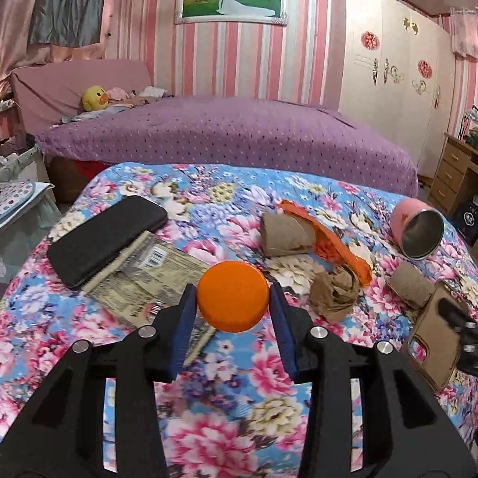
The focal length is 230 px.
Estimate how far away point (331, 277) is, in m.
0.18
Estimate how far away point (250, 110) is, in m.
1.20
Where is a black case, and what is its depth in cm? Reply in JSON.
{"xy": [79, 254], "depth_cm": 20.7}
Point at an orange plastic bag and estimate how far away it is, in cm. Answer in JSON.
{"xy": [331, 248], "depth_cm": 22.4}
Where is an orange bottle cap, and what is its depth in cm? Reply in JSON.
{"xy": [232, 291], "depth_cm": 11.3}
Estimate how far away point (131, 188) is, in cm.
33.2
